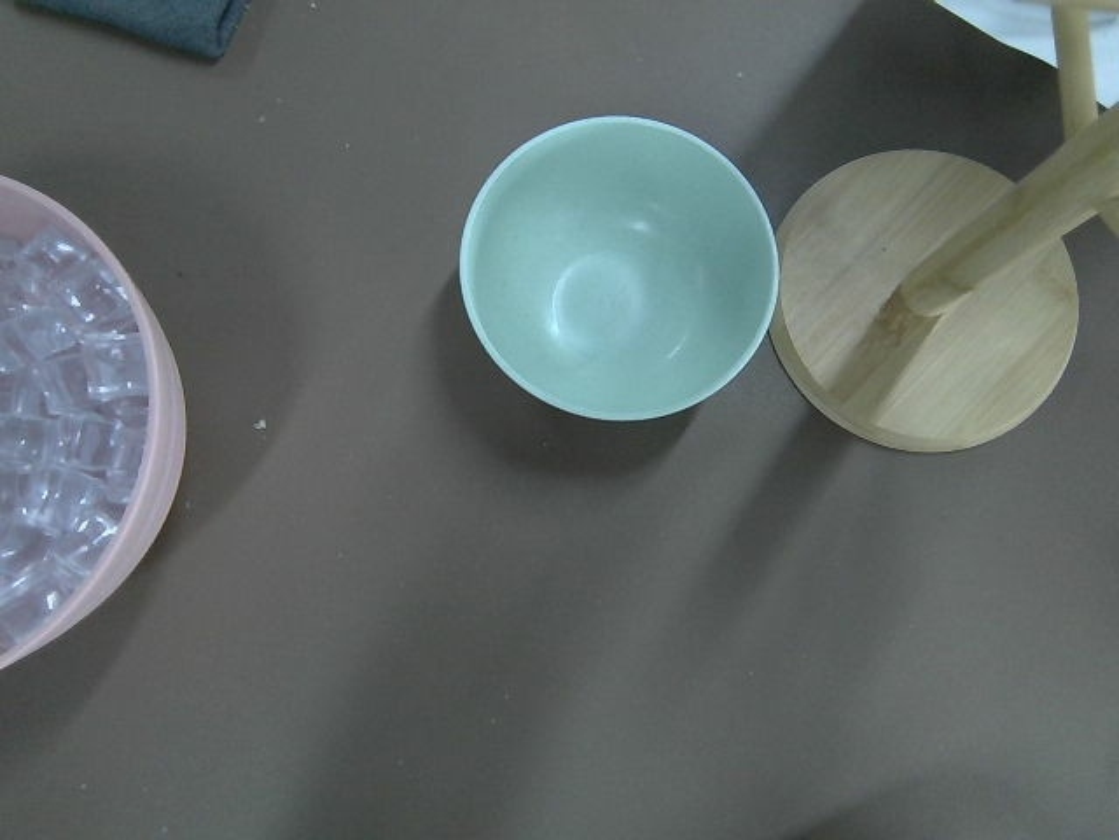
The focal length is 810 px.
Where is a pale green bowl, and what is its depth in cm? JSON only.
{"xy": [619, 254], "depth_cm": 38.7}
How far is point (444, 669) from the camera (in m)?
0.365
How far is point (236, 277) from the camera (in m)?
0.396
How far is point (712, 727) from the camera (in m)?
0.362
